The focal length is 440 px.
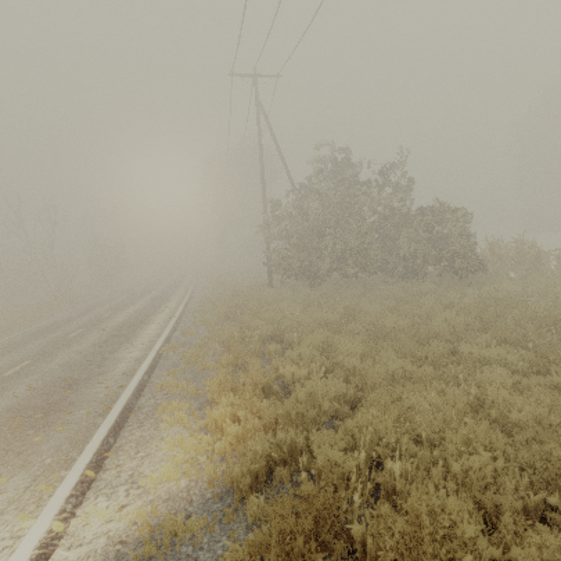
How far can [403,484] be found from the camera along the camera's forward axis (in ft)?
13.9

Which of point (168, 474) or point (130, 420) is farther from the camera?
point (130, 420)

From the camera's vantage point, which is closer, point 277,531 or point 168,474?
point 277,531

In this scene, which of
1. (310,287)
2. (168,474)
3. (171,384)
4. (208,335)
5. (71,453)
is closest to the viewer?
(168,474)

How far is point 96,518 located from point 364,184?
16.3 meters

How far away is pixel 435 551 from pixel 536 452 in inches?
87.2

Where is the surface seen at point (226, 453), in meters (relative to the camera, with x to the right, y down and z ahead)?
(-0.70, 2.23, 5.75)

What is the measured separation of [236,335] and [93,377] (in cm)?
372

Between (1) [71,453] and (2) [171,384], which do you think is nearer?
(1) [71,453]

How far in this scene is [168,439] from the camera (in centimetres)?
670

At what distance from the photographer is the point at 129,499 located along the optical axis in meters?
5.27

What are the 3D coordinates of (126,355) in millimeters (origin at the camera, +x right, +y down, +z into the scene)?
(-4234, 2062, 12264)

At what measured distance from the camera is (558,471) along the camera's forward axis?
4324 millimetres

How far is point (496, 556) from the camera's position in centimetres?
337

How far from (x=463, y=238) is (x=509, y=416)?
12840mm

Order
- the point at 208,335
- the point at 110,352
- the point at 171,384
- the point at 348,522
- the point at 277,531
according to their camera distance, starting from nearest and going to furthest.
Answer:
the point at 277,531, the point at 348,522, the point at 171,384, the point at 110,352, the point at 208,335

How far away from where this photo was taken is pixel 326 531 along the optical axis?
3.88 meters

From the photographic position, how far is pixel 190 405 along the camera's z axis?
8146 millimetres
